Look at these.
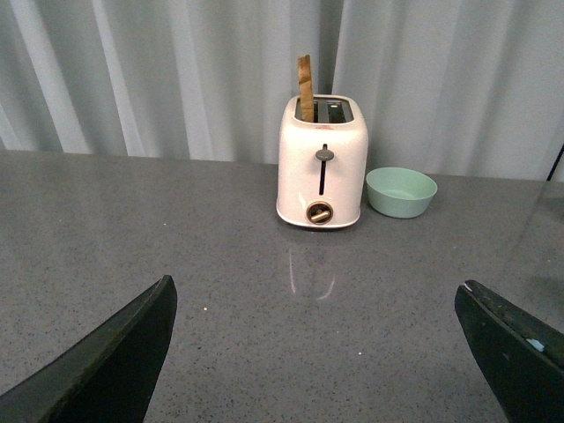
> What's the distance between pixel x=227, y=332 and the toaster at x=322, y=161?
approximately 9.9 in
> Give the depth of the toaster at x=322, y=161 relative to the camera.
approximately 18.9 in
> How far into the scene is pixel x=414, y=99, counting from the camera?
approximately 26.5 in
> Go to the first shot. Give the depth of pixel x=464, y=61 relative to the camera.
approximately 25.0 in
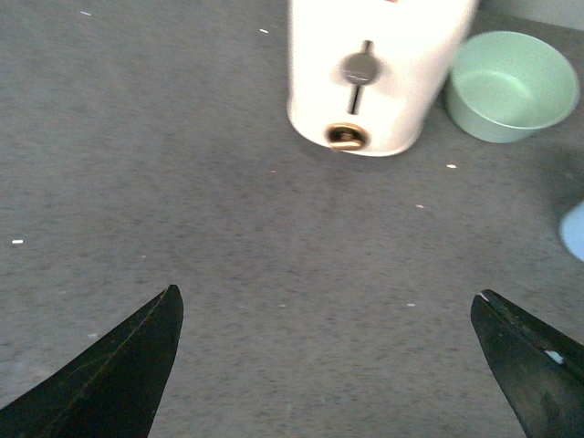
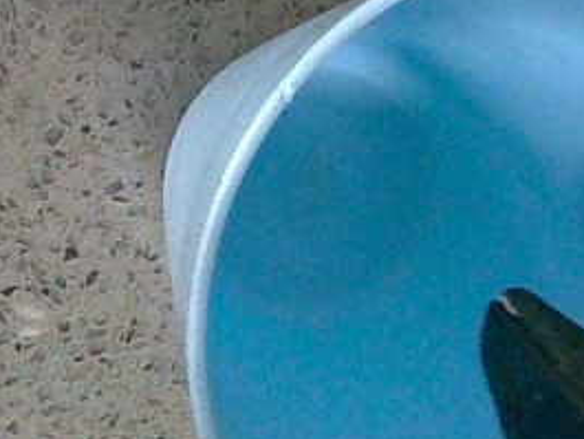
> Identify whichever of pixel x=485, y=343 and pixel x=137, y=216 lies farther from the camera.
pixel x=137, y=216
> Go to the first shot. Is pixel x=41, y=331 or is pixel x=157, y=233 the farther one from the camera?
pixel x=157, y=233
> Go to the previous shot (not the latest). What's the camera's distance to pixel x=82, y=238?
approximately 13.7 in
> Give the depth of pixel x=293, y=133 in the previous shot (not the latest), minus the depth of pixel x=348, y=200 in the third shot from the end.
-5.2 in
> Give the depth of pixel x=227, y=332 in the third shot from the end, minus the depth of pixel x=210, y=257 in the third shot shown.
12.1 in
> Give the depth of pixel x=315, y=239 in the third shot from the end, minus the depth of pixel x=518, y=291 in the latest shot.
17.4 in
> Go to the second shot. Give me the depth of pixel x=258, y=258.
approximately 13.3 in
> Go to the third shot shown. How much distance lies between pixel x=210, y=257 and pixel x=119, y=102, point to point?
approximately 3.4 in
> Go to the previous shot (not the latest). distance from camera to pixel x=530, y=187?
approximately 14.4 in
